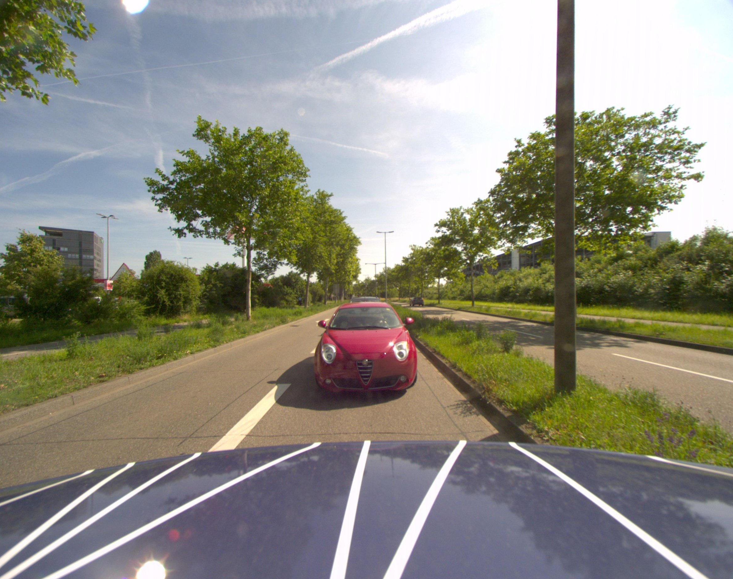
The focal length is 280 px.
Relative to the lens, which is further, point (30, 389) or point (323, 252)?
point (323, 252)

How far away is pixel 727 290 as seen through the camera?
17.4 m

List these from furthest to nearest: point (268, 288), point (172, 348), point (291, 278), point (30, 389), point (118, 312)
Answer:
point (291, 278) → point (268, 288) → point (118, 312) → point (172, 348) → point (30, 389)

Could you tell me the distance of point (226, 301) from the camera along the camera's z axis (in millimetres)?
27673

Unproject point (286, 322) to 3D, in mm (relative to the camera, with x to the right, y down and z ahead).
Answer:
(-4501, 1851, 15844)

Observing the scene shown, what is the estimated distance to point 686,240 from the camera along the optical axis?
25.1 m

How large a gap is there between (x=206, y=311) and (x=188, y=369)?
19.6m

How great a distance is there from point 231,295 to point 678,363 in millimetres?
30280

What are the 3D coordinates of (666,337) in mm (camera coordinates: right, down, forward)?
(10090, 1613, 9392)

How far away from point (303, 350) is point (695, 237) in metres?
36.3

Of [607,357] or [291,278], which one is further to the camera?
[291,278]

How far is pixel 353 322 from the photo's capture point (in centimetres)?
618

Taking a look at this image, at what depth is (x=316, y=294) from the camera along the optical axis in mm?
73880

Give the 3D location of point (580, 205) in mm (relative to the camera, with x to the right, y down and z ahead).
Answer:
(2475, -965, 3289)

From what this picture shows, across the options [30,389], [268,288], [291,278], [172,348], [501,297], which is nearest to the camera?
[30,389]

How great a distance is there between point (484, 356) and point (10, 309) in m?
16.9

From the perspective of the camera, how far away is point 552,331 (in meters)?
13.0

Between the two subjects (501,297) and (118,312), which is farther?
(501,297)

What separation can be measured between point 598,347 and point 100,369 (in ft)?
44.9

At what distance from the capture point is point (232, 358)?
8.31 metres

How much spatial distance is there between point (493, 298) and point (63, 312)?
52.1 meters

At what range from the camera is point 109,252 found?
36552 mm

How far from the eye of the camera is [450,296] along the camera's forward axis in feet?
255
